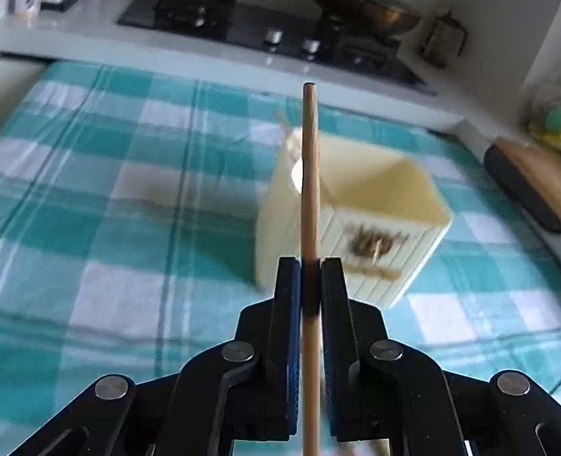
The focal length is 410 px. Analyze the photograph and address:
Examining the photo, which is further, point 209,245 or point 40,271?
point 209,245

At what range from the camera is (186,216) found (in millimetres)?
454

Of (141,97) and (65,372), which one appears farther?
(141,97)

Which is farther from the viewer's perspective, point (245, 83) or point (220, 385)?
point (245, 83)

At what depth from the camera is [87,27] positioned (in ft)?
2.10

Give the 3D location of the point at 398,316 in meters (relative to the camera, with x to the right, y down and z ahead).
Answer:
(0.127, 0.100, 0.432)

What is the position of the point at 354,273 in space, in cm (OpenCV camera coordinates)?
(6.9, 4.3, 38.2)

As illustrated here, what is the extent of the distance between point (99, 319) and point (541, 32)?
1.15 metres

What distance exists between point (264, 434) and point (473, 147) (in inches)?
34.98

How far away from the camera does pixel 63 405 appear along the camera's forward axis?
25.8 cm

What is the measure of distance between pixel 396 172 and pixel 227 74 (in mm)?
408

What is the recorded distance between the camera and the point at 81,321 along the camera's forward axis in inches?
12.48

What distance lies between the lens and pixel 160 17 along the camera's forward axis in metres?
0.77

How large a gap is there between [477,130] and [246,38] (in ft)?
1.80

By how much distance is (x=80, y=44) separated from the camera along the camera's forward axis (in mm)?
613

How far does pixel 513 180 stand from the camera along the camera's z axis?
700 mm

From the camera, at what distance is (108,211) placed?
419 millimetres

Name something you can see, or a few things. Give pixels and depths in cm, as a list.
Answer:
- single chopstick [310, 191]: 14.6 cm
